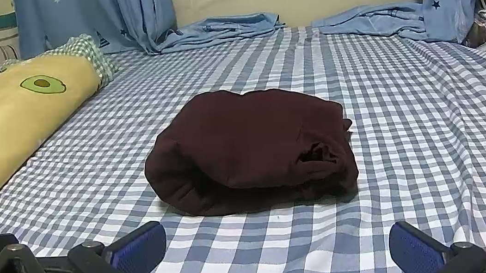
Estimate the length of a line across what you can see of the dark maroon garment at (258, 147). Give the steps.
True size ≈ 29.9 cm
Opposite edges: (145, 162), (348, 137)
Size in the image = √((348 - 145)² + (162 - 137)²) = 205 px
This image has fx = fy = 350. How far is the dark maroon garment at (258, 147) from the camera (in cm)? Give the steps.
Depth = focal length × true size / size in the image = 350 × 29.9 / 205 = 51.0 cm
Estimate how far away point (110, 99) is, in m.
1.002
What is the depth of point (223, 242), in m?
0.433
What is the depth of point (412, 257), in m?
0.109
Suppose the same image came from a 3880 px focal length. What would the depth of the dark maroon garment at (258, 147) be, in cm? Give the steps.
Depth = focal length × true size / size in the image = 3880 × 29.9 / 205 = 565.9 cm
